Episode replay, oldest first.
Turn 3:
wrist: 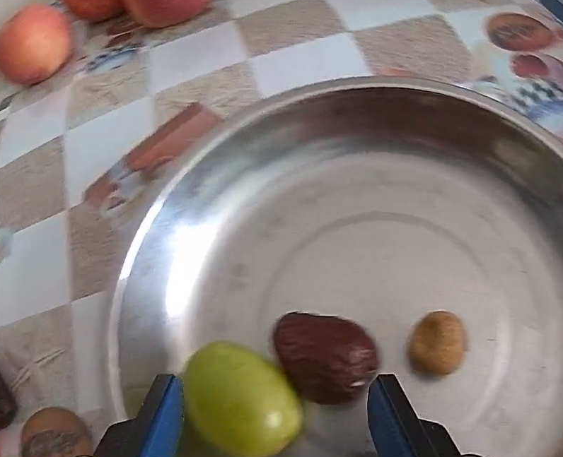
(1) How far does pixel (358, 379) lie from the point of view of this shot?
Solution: 146 mm
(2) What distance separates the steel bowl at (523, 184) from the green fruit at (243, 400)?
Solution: 157 mm
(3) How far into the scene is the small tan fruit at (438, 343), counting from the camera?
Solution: 150 mm
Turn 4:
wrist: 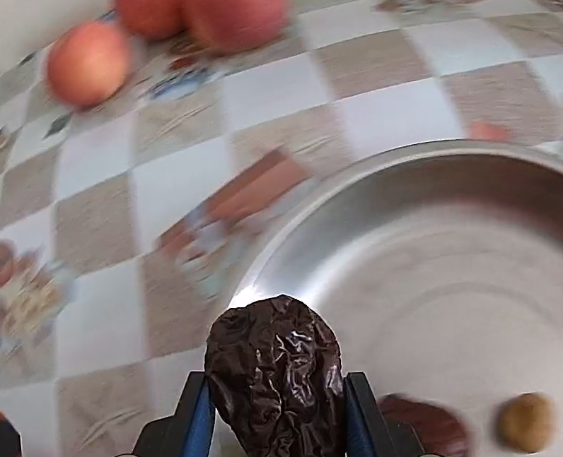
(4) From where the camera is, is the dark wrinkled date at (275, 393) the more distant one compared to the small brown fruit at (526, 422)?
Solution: No
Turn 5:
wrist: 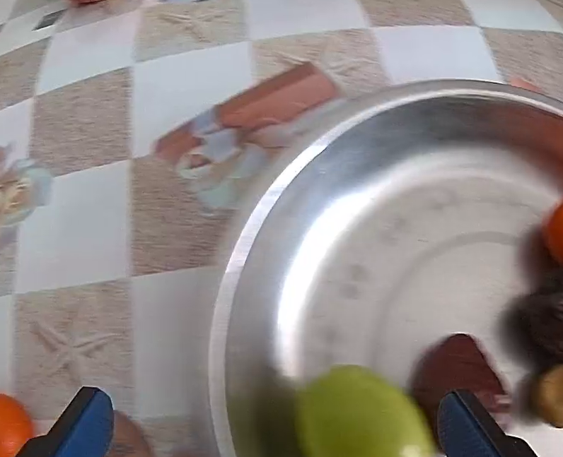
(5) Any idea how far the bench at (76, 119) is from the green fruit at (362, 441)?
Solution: 208 mm
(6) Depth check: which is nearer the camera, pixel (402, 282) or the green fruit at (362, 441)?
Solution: The green fruit at (362, 441)
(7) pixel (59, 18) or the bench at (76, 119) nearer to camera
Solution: The bench at (76, 119)
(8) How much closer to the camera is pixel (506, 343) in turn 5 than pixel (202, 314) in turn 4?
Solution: 57 mm
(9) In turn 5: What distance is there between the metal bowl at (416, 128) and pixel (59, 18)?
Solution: 258 mm
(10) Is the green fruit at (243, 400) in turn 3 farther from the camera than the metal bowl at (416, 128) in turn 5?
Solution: No
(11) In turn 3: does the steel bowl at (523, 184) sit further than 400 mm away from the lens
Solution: No
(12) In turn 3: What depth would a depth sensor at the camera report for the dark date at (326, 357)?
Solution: 150 mm
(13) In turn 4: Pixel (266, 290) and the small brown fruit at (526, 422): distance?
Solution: 123 mm
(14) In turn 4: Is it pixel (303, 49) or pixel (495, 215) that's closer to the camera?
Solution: Pixel (495, 215)
